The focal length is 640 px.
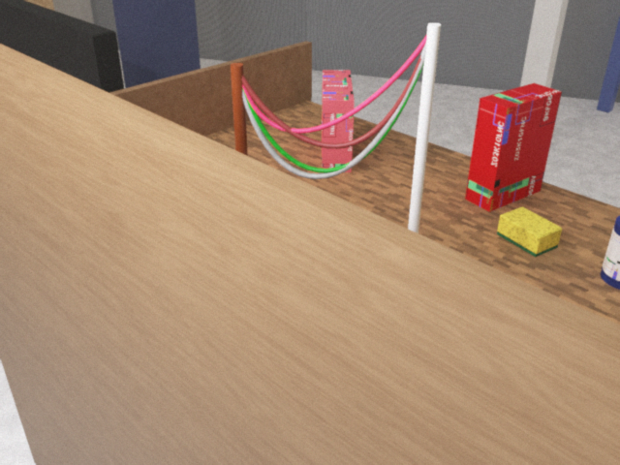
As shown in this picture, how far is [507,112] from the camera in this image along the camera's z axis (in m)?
1.11

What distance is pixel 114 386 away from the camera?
0.88 m

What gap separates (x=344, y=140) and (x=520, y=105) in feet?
1.17

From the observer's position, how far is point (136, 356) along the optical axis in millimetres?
777

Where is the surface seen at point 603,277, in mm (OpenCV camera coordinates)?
(468, 72, 1024)

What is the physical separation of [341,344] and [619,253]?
685 millimetres

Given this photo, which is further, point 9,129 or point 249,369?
point 9,129

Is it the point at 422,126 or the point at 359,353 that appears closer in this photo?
the point at 359,353

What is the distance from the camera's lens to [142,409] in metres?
0.83

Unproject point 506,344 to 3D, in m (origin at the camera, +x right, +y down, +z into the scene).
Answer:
(0.109, 0.062, 0.356)

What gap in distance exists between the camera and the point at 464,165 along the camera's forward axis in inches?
54.63

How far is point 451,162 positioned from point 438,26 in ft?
2.11

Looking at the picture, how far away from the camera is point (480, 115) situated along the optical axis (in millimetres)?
1160

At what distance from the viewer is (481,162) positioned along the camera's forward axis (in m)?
1.19

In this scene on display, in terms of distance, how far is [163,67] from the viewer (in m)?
2.58

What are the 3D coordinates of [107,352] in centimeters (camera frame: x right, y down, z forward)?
(-26.9, 15.8, 84.9)

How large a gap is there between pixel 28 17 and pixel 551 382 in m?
1.99

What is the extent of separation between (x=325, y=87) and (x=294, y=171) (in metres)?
0.45

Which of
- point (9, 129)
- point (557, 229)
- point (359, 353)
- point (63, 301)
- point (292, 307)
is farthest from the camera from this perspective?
point (557, 229)

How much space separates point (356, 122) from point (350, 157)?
0.29m

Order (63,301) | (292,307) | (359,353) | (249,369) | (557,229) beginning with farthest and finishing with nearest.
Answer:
1. (557,229)
2. (63,301)
3. (249,369)
4. (292,307)
5. (359,353)

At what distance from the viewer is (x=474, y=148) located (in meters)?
1.20

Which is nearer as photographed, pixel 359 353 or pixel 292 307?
pixel 359 353
